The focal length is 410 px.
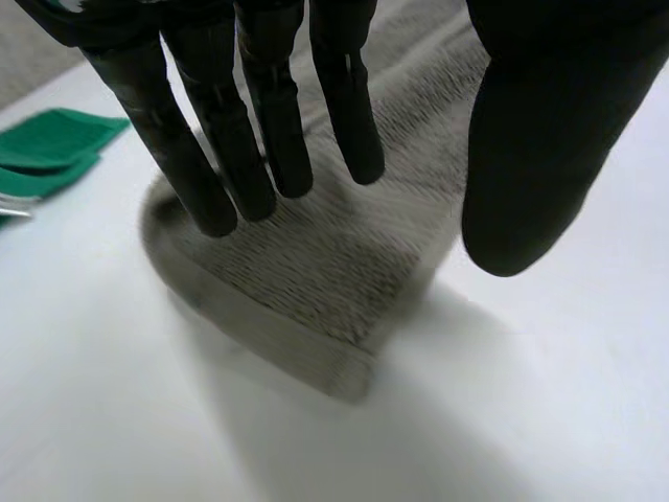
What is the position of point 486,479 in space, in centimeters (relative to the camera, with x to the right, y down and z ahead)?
(4.5, 6.6, 12.0)

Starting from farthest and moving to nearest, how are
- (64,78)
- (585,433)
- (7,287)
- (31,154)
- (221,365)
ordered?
(64,78) → (31,154) → (7,287) → (221,365) → (585,433)

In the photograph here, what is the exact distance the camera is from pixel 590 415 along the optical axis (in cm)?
12.1

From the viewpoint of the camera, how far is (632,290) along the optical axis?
14.0cm

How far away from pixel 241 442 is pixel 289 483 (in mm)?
22

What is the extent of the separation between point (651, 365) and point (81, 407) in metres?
0.21

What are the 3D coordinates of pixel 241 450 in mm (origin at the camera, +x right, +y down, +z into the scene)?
(-33, 69, 144)

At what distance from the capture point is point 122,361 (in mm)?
179

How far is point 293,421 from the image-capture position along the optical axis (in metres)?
0.14

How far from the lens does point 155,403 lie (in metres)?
0.16

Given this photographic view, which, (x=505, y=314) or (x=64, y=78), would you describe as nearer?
(x=505, y=314)

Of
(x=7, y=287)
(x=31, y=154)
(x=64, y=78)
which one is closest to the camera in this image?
(x=7, y=287)

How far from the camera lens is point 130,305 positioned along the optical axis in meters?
0.20

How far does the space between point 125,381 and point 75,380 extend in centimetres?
2.9

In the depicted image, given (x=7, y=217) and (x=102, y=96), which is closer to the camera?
(x=7, y=217)

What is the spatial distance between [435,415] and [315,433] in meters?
0.04

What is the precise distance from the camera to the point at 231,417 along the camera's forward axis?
15.0 centimetres

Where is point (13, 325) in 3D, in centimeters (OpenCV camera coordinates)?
(-17.3, 3.8, 21.9)

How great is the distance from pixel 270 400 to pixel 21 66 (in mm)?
613

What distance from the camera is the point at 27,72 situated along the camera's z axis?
21.01 inches

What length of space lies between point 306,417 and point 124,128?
1.010ft

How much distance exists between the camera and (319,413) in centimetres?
14.3

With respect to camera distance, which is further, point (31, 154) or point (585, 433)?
point (31, 154)
